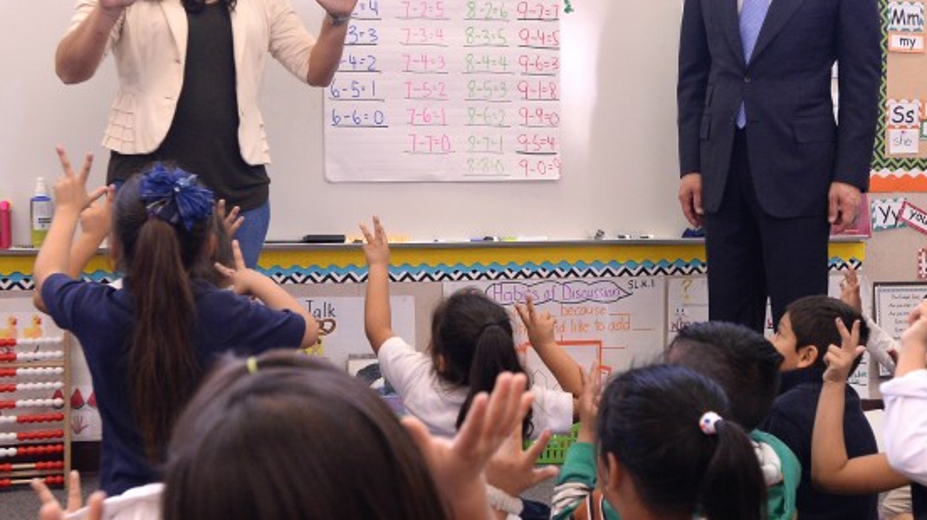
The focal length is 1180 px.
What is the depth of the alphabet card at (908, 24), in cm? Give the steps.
Edges: (906, 0), (906, 53)
Real size ~ 18.4 cm
Size in the image = 53 - 0 = 53 px
Depth = focal length * real size / size in the image = 1180 * 18.4 / 53 = 409.7 cm
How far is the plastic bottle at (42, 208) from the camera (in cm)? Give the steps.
Edges: (39, 177), (39, 247)
Real size ~ 20.2 cm
Size in the image = 247 - 177 = 70 px
Depth = focal length * real size / size in the image = 1180 * 20.2 / 70 = 340.5 cm
